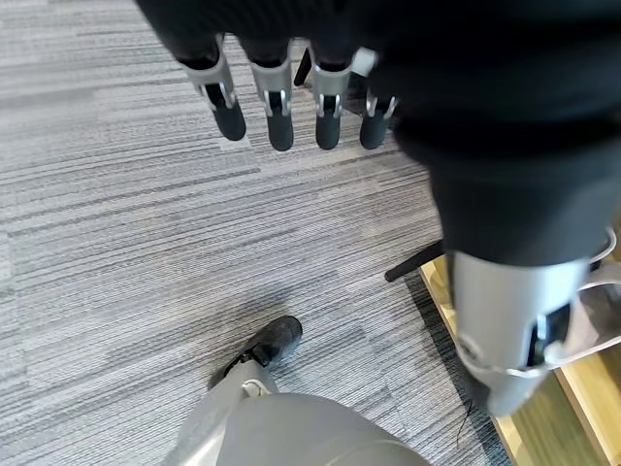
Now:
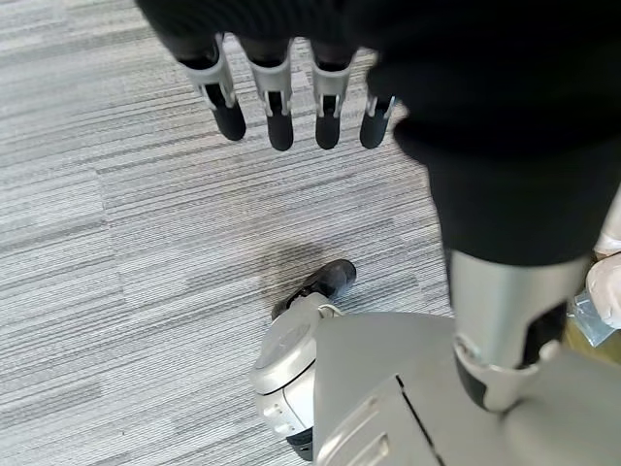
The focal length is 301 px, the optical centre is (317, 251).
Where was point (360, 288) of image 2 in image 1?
[307, 346]
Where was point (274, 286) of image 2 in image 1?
[211, 353]
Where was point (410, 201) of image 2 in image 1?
[353, 252]
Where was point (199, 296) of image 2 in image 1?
[121, 372]
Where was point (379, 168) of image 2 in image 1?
[322, 222]
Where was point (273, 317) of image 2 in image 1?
[208, 389]
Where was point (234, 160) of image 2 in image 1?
[170, 218]
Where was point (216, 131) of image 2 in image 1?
[153, 188]
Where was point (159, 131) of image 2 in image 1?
[86, 190]
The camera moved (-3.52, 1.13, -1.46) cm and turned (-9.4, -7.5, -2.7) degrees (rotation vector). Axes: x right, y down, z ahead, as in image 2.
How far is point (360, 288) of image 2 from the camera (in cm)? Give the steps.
Same point in image 1: (307, 346)
Lens distortion: small
Corrected for the turn = (307, 346) rotated by (9.4, 7.5, 2.7) degrees = (343, 294)
Shift in x = 343 − 360 = -17 px
Pixels from centre = 343 − 317 = 26 px
Depth = (focal length × move right − pixels from centre × move ahead) / shift = (301 × (-3.52) − 26 × (-1.46)) / (-17) = (-1059.52 − (-37.96)) / (-17) = -1021.56 / (-17) = 60.1 cm
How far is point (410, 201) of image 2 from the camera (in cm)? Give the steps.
Same point in image 1: (353, 252)
Lens distortion: small
Corrected for the turn = (353, 252) rotated by (9.4, 7.5, 2.7) degrees = (396, 204)
Shift in x = 396 − 410 = -14 px
Pixels from centre = 396 − 317 = 79 px
Depth = (focal length × move right − pixels from centre × move ahead) / shift = (301 × (-3.52) − 79 × (-1.46)) / (-14) = (-1059.52 − (-115.34)) / (-14) = -944.18 / (-14) = 67.4 cm
